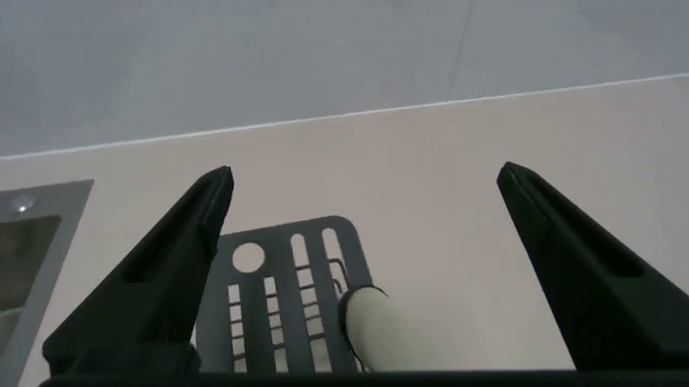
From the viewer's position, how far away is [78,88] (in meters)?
0.457

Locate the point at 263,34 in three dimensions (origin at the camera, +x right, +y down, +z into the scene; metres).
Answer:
(-0.100, -0.203, 0.435)

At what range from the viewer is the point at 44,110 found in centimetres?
47.2

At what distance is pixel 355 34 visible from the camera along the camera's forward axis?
44.8cm

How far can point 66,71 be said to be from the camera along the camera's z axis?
1.449ft

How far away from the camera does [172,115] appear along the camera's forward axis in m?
0.497

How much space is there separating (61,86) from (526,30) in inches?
24.32

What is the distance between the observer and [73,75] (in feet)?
1.465

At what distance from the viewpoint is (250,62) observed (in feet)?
1.502

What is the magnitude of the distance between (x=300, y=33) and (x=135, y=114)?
25.9 cm

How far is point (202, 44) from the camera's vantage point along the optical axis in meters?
0.436

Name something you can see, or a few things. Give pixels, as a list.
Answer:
- rack (282, 303)

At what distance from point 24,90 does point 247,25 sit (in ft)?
1.011

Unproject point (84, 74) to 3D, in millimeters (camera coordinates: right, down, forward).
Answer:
(-333, -159, 447)

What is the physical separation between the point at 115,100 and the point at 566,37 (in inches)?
24.49
